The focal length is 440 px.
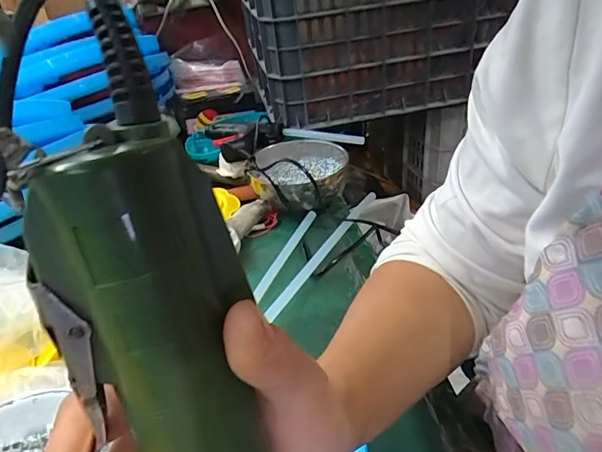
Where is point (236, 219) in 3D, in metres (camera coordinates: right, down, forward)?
(-0.087, -0.009, 0.586)

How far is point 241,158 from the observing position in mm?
632

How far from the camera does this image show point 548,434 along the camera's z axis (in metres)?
0.211

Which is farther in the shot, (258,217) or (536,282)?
(258,217)

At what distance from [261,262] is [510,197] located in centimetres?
33.8

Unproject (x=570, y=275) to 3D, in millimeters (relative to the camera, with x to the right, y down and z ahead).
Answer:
(123, 23, 200)

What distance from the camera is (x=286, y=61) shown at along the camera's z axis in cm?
64.1

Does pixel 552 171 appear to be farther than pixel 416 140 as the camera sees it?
No

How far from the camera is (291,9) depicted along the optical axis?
611 mm

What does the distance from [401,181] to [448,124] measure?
0.726 ft

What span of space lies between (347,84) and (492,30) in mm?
226

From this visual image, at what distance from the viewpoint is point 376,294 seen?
0.307 metres

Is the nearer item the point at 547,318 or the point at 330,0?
the point at 547,318

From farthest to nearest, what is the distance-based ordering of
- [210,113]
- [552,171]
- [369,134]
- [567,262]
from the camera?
[369,134] → [210,113] → [552,171] → [567,262]

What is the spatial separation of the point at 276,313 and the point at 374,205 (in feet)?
1.469

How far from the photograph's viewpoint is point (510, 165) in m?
0.244

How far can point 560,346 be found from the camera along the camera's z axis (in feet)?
0.662

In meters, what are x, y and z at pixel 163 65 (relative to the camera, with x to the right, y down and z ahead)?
(-0.237, -0.275, 0.751)

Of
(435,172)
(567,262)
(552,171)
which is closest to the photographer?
(567,262)

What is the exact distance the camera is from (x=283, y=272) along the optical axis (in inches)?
20.21

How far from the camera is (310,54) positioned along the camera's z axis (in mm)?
635

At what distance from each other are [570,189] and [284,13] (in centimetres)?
51.6

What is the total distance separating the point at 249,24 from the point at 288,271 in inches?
20.16
